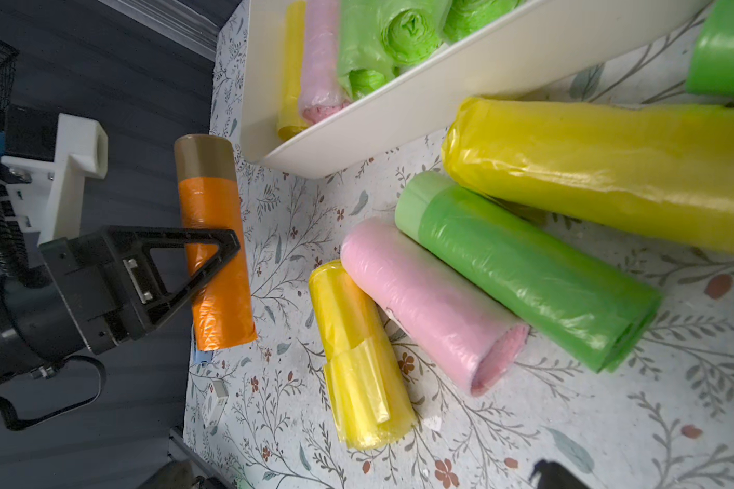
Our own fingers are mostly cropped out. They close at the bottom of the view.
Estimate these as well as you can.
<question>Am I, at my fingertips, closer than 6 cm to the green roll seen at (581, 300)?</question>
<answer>No.</answer>
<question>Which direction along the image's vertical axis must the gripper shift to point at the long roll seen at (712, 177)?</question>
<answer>Up.</answer>
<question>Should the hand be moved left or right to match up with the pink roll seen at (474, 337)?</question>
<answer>Right.</answer>
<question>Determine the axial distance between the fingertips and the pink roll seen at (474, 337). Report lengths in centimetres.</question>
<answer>8.9 cm.</answer>
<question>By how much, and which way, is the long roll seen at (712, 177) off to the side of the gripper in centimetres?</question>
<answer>12.3 cm to the right.</answer>
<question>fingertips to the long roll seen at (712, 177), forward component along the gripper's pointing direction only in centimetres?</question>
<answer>6.6 cm.</answer>
